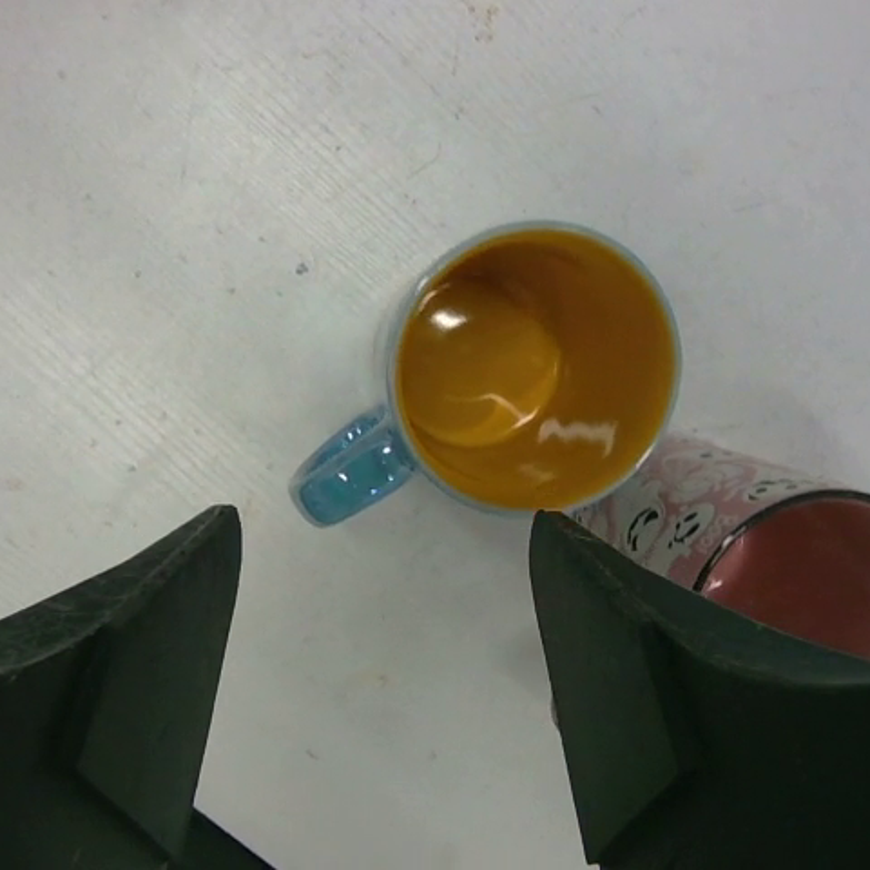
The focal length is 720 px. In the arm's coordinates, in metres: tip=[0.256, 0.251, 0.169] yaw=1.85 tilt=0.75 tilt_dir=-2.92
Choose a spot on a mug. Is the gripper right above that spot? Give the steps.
Mug: pixel (530, 354)
Where the gripper would land: (375, 468)
Gap right in the picture: about 0.070 m
Gap up in the picture: about 0.033 m
Picture right, in the arm's axes = (cos(yaw), sin(yaw)) = (cos(1.85), sin(1.85)) = (-0.276, 0.961)
Picture up, in the arm's axes = (-sin(yaw), cos(yaw)) = (-0.961, -0.276)
Move = gap right * picture right + gap up * picture up = 0.070 * (-0.276, 0.961) + 0.033 * (-0.961, -0.276) = (-0.051, 0.058) m
Goal = tip + move = (0.256, 0.251) + (-0.051, 0.058) = (0.205, 0.309) m
Distance to move = sqrt((-0.051)^2 + 0.058^2) = 0.077 m
Lined up (within 0.02 m)? 0.077 >= 0.02, so no
